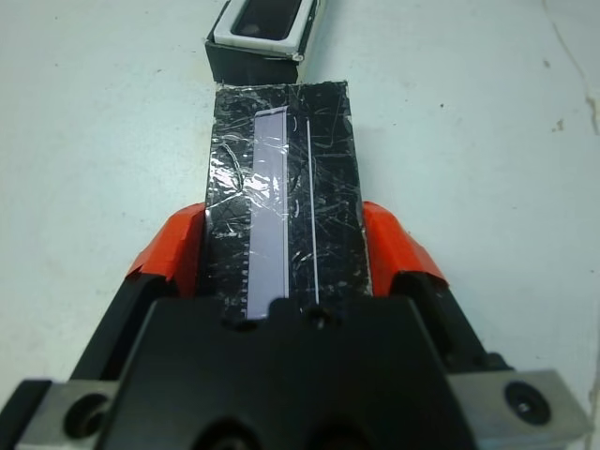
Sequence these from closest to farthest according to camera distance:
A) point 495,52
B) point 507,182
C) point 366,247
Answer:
point 366,247
point 507,182
point 495,52

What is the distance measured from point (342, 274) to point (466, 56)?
156mm

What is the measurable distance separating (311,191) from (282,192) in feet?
0.036

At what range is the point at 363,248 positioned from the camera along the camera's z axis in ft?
0.320

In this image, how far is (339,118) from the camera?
0.382 feet

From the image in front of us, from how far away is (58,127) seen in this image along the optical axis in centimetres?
15.3

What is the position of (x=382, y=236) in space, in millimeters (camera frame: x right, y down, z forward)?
(33, 0, 94)

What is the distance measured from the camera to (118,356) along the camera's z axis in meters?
0.063

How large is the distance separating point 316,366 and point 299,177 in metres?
0.075

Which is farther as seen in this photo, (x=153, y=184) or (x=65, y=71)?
(x=65, y=71)

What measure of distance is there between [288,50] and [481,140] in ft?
0.336

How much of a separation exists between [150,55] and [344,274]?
0.176 m

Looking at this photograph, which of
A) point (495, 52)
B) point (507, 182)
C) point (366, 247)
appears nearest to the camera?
point (366, 247)

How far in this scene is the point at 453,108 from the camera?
0.476ft

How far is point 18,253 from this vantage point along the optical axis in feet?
0.413

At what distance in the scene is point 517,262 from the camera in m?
0.115

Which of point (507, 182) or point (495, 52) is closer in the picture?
point (507, 182)

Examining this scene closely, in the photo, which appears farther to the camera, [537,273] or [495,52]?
[495,52]

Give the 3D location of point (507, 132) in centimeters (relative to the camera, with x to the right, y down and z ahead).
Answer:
(11.1, -5.2, 13.8)

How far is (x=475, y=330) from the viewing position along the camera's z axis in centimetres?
10.6

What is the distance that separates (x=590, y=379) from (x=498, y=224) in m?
0.065

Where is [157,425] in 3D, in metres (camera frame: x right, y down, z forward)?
(-0.018, 0.028, 0.041)

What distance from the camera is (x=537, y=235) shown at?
0.388 ft
